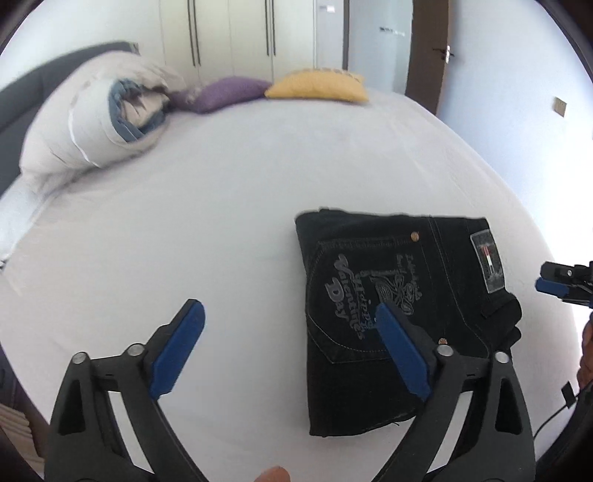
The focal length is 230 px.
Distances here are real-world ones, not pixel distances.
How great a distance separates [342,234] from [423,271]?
93mm

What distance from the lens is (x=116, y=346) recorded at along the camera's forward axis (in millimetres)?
167

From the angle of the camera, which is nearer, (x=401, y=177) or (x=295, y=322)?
(x=295, y=322)

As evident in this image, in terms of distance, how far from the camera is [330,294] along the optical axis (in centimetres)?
19.1

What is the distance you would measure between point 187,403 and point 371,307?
0.178m

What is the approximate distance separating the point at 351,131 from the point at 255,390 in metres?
0.551

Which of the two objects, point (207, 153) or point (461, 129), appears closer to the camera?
point (207, 153)

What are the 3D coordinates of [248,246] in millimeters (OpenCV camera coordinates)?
(-54, 4, 260)

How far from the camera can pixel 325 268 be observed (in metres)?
0.209

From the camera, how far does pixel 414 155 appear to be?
1.390 feet

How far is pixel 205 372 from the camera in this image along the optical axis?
6.43 inches

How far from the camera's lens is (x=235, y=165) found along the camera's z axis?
1.280ft

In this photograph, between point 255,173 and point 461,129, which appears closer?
point 255,173

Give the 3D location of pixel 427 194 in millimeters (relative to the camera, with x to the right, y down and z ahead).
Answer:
(218, -81, 329)

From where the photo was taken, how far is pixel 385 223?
24.1 centimetres

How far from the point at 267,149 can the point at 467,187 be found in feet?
1.355

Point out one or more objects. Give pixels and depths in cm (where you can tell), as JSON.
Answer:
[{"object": "wardrobe", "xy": [237, 33]}, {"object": "white bed sheet", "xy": [222, 207], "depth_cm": 31.1}, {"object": "door", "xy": [423, 48]}, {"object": "purple cushion", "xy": [222, 92], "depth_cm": 66.1}, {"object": "yellow cushion", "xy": [318, 86], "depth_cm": 70.2}]

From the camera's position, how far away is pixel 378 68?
2334 millimetres
